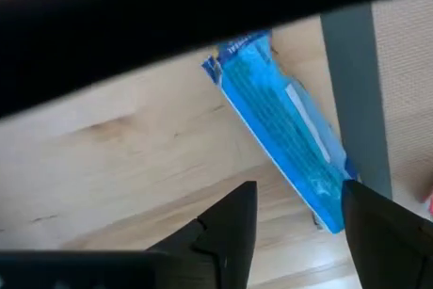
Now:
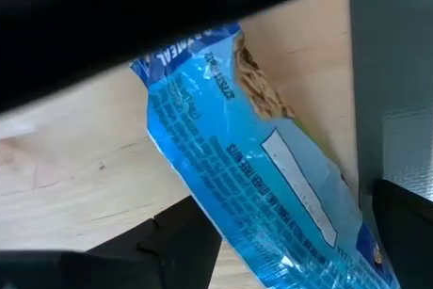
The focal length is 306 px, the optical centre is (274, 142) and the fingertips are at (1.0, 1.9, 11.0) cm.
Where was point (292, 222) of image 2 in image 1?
[305, 140]
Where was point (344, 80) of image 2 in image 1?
[323, 66]
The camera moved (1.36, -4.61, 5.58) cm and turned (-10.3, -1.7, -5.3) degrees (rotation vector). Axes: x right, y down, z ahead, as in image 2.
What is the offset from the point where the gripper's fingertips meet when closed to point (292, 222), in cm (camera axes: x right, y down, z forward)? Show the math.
Match in image 1: (305, 140)
Lens distortion: small
Without the rotation = (305, 140) rotated by (10.3, 1.7, 5.3) degrees = (317, 88)
Shift in y = 88 - 222 = -134 px
Pixels from centre = 88 - 142 = -54 px
Depth = (focal length × move down - pixels from centre × move ahead) / shift = (306 × (-4.61) - (-54) × 5.58) / (-134) = (-1410.66 - (-301.32)) / (-134) = -1109.34 / (-134) = 8.3 cm
Right of the camera = (x - centre x) × depth / focal length = (292 - 274) × 8.3 / 306 = 0.5 cm
Down from the camera = (y - centre y) × depth / focal length = (222 - 142) × 8.3 / 306 = 2.2 cm
Offset = (right, down, depth) - fingertips = (0.5, 2.2, 8.3) - (1.0, 1.9, 11.0) = (-0.5, 0.3, -2.7) cm
If I closed now, would that point be between the fingertips? maybe
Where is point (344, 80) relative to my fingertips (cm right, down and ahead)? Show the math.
Match in image 1: (323, 66)
Lens distortion: small
Without the rotation = (323, 66) rotated by (10.3, 1.7, 5.3) degrees = (346, 9)
Shift in y = 9 - 80 = -71 px
Pixels from centre = 9 - 142 = -133 px
Depth = (focal length × move down - pixels from centre × move ahead) / shift = (306 × (-4.61) - (-133) × 5.58) / (-71) = (-1410.66 - (-742.14)) / (-71) = -668.52 / (-71) = 9.4 cm
Right of the camera = (x - centre x) × depth / focal length = (344 - 274) × 9.4 / 306 = 2.2 cm
Down from the camera = (y - centre y) × depth / focal length = (80 - 142) × 9.4 / 306 = -1.9 cm
Offset = (right, down, depth) - fingertips = (2.2, -1.9, 9.4) - (1.0, 1.9, 11.0) = (1.2, -3.8, -1.6) cm
If I closed now, would that point be between the fingertips? no
